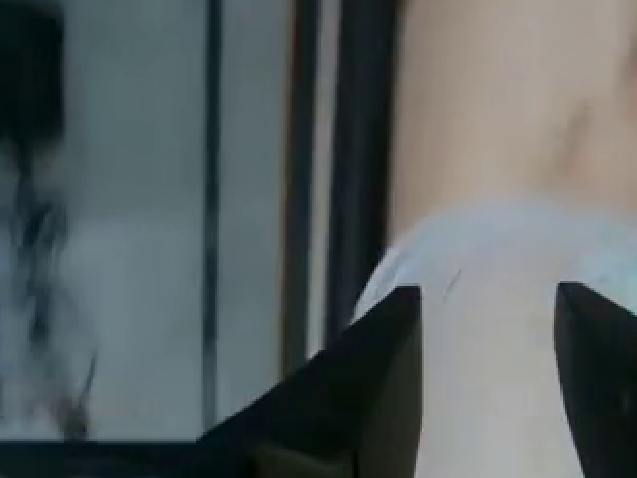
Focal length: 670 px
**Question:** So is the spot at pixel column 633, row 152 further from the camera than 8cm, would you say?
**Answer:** yes

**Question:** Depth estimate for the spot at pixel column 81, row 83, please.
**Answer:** Around 230.3cm.

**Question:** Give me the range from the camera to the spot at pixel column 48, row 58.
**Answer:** 239.7cm or so.

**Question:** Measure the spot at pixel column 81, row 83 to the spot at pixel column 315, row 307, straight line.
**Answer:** That's roughly 220.4cm.

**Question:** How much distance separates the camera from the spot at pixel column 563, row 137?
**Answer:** 21.5cm from the camera.

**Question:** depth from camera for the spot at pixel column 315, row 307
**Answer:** Depth: 30.4cm.

